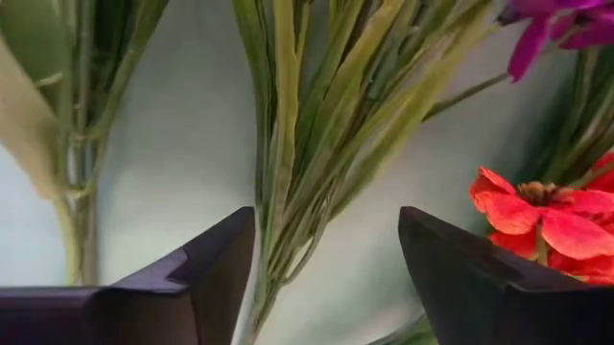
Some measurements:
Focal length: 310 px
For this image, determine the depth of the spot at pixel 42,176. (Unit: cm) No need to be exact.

10 centimeters from the camera.

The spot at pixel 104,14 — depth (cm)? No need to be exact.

Approximately 9 centimeters.

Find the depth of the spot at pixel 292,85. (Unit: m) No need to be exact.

Maybe 0.10 meters.

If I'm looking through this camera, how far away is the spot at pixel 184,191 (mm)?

I'd estimate 123 millimeters.

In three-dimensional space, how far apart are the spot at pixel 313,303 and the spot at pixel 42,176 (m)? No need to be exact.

They're about 0.12 meters apart.

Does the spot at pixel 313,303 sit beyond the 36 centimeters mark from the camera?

No

